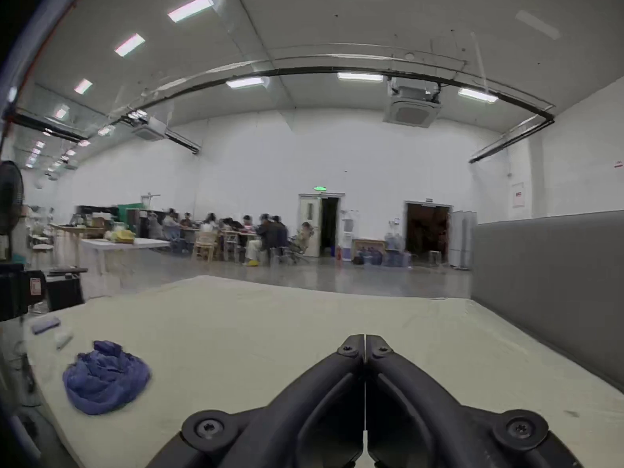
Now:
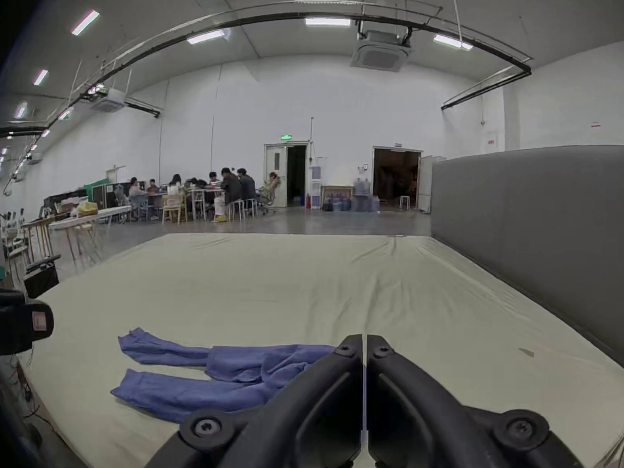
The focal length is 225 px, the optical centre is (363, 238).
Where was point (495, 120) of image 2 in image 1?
[521, 171]
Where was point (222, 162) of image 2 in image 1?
[257, 207]
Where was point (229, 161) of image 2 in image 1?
[263, 206]
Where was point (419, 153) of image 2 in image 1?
[448, 208]
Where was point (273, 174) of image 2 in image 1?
[306, 224]
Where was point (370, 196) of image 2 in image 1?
[401, 251]
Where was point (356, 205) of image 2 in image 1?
[387, 260]
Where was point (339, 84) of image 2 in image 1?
[372, 138]
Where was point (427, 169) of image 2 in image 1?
[457, 224]
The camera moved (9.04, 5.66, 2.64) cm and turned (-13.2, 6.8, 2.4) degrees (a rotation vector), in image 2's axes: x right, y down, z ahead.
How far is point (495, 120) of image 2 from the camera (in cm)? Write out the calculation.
Same point in image 1: (521, 171)
Lens distortion: too large to triangulate
Depth ≈ 633.3 cm
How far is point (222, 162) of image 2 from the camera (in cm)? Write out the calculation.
Same point in image 1: (257, 207)
Lens distortion: too large to triangulate
Depth ≈ 622.3 cm
